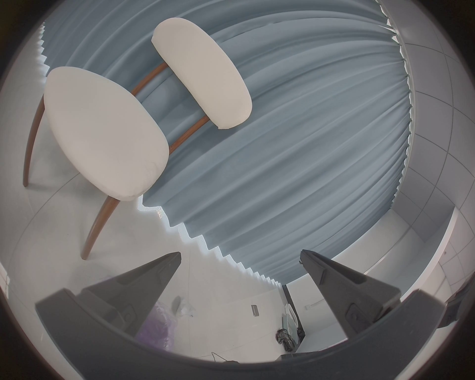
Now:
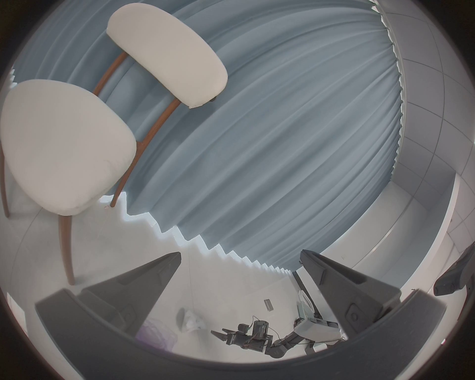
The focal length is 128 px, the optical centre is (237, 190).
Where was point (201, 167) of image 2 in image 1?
[216, 175]
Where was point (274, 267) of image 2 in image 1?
[266, 277]
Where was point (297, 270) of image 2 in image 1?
[287, 284]
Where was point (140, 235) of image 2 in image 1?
[151, 226]
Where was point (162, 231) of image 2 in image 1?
[171, 225]
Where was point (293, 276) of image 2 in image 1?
[282, 289]
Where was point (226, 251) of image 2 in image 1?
[224, 254]
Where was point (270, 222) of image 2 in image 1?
[268, 232]
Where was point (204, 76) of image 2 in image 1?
[234, 103]
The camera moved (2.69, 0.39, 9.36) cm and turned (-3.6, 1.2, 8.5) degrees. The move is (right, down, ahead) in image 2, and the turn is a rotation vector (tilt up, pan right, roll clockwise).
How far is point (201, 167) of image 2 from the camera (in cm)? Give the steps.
Match in image 1: (216, 175)
Lens distortion: small
Corrected for the turn = (216, 175) rotated by (3.6, -1.2, -8.5) degrees = (210, 170)
Shift in x = 210 - 201 = 9 px, too small to triangulate
Depth ≈ 58.8 cm
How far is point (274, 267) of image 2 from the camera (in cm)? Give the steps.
Match in image 1: (266, 277)
Lens distortion: too large to triangulate
Depth ≈ 163.6 cm
